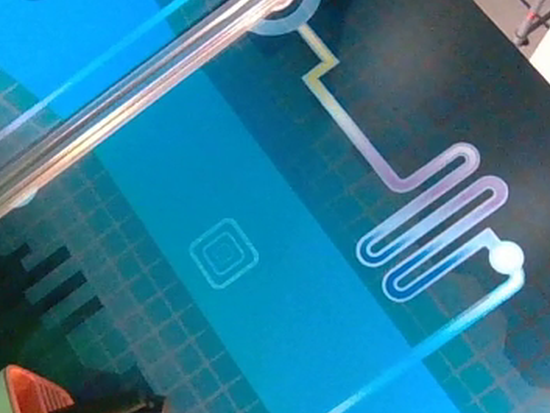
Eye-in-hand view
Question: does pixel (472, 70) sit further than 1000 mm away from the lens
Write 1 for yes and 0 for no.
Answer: 0

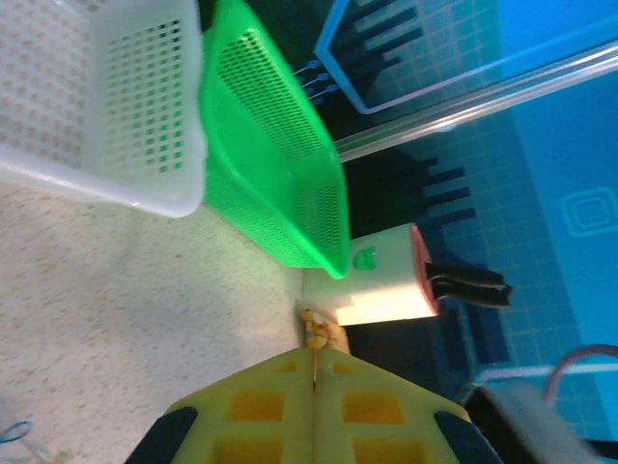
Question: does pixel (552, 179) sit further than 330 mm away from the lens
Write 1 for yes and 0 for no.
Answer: 1

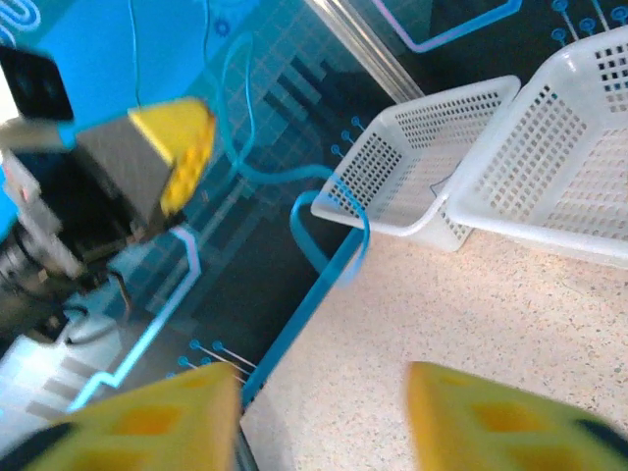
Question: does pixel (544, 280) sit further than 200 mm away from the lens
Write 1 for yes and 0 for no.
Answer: 1

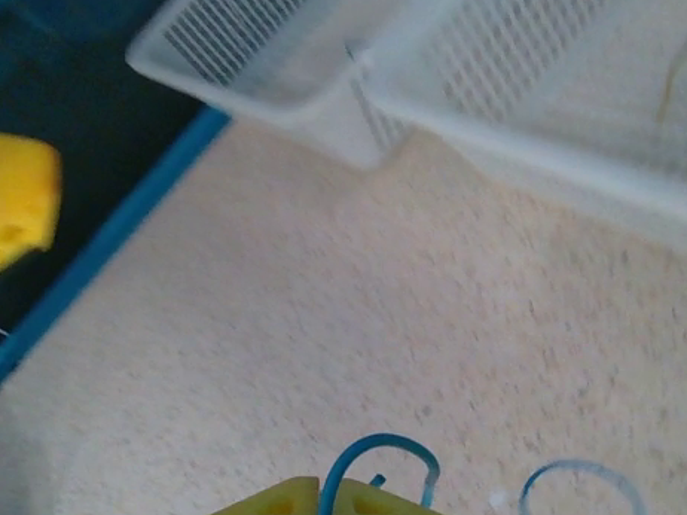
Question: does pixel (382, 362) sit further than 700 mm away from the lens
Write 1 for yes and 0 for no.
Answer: 0

